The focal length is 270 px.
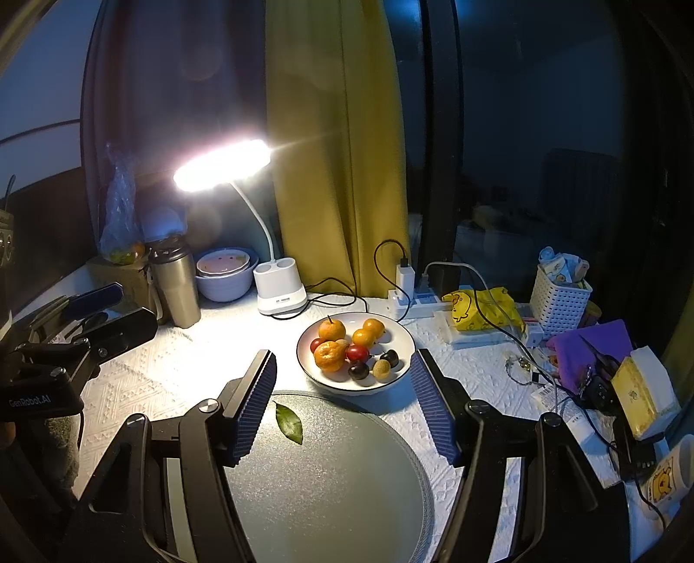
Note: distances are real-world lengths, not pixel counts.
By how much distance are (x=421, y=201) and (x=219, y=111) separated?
0.462 m

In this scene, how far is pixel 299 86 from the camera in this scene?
0.345m

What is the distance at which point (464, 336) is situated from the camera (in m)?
0.405

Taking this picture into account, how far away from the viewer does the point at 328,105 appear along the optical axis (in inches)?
14.45

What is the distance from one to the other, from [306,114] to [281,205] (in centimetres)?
18.9

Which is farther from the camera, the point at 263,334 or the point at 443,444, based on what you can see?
the point at 263,334

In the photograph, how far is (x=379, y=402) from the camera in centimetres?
32.6

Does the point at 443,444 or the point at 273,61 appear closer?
the point at 443,444

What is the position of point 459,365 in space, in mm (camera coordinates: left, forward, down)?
(-181, 374, 129)

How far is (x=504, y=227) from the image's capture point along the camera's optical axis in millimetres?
518

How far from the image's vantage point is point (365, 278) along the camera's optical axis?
0.553 m

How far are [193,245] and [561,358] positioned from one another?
2.512 ft

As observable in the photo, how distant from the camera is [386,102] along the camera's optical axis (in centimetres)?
33.8

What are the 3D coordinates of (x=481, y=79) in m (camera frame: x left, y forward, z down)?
(-0.276, 0.363, -0.409)

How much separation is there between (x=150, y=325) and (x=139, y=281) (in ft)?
1.306

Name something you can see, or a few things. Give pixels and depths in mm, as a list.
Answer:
- round grey tray [347,477]: 230 mm
- white bowl [401,336]: 419 mm

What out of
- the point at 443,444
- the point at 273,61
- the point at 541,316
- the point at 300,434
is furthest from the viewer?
the point at 541,316

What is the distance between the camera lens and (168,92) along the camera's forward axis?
38.9cm
